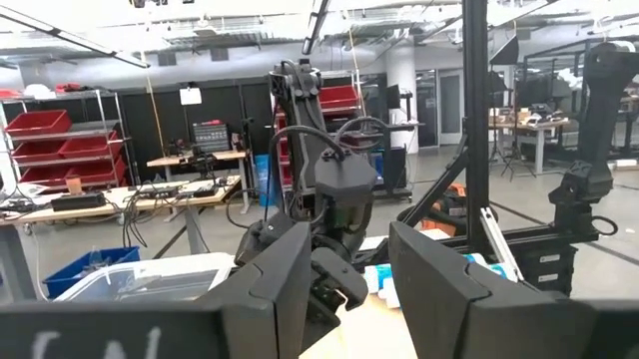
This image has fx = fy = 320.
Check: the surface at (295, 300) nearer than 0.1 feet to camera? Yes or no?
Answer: no
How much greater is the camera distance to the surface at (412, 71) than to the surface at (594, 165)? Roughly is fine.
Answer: Along the optical axis, the surface at (412, 71) is offset behind the surface at (594, 165) by 13 feet.
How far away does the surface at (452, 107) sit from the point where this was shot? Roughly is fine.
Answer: The estimated depth of the surface at (452, 107) from the camera is 16 feet.
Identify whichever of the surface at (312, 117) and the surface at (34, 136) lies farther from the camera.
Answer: Depth comparison of the surface at (312, 117) and the surface at (34, 136): the farther is the surface at (34, 136).
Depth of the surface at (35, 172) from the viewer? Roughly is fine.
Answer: The surface at (35, 172) appears at a camera distance of 12 feet.
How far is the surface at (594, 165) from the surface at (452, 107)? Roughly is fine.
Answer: Going straight from the surface at (594, 165) to the surface at (452, 107) covers 15 feet.
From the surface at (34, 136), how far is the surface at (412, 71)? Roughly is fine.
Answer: A string stretched from the surface at (34, 136) to the surface at (412, 71) would measure 16 feet.
